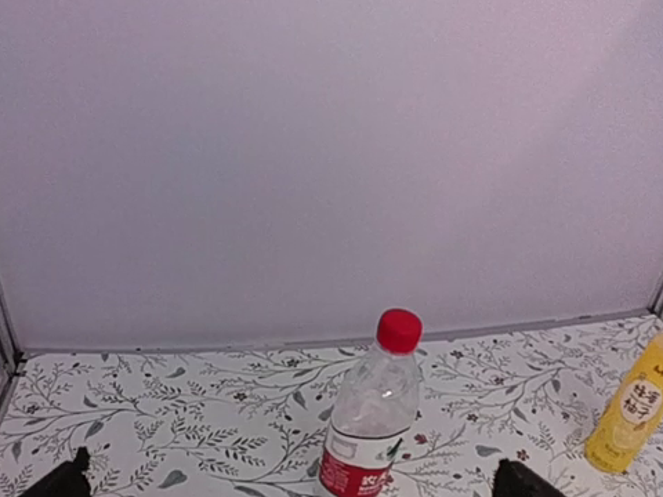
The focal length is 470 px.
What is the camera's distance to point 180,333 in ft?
2.029

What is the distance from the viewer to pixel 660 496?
16.63 inches

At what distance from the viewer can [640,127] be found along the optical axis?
64.3 cm

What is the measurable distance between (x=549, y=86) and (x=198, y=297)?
555 millimetres

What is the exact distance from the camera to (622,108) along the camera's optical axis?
24.35 inches

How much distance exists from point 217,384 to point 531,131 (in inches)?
21.04

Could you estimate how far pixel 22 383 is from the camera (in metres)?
0.501

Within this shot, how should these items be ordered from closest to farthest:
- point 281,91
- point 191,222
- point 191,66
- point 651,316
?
point 191,66 < point 281,91 < point 191,222 < point 651,316

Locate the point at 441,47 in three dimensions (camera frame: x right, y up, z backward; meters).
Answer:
(0.136, 0.241, -0.525)

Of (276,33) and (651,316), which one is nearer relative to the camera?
(276,33)

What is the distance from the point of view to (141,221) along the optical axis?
538 millimetres

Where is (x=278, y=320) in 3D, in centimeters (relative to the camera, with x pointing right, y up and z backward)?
(-7.3, -10.0, -64.4)

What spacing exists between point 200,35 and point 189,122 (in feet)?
0.327

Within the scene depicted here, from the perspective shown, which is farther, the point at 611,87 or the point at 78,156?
the point at 611,87

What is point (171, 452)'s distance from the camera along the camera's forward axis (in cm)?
45.3

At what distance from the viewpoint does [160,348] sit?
2.017ft

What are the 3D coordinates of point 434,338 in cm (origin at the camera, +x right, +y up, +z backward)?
(15.8, -13.6, -69.7)

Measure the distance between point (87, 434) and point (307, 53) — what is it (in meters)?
0.498

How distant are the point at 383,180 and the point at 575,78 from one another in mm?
322

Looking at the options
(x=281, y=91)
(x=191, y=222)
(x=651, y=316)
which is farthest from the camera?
(x=651, y=316)

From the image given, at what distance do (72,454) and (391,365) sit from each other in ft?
1.188

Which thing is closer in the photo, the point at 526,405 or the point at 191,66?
the point at 191,66

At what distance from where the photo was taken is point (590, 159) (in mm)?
644
